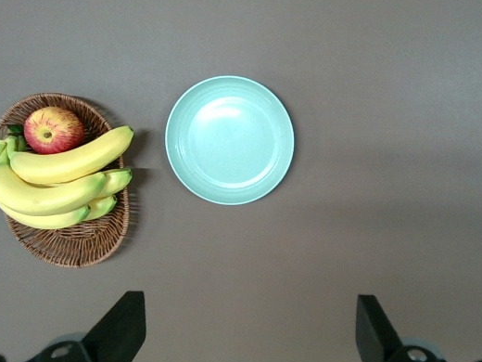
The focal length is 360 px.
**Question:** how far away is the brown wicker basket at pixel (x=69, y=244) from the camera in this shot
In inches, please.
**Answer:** 23.6 inches.

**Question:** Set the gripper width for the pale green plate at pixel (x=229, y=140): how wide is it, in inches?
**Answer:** 7.8 inches.

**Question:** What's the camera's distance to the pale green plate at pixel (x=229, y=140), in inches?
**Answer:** 22.5 inches.

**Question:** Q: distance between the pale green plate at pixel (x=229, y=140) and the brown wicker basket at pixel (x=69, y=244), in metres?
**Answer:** 0.324 metres.

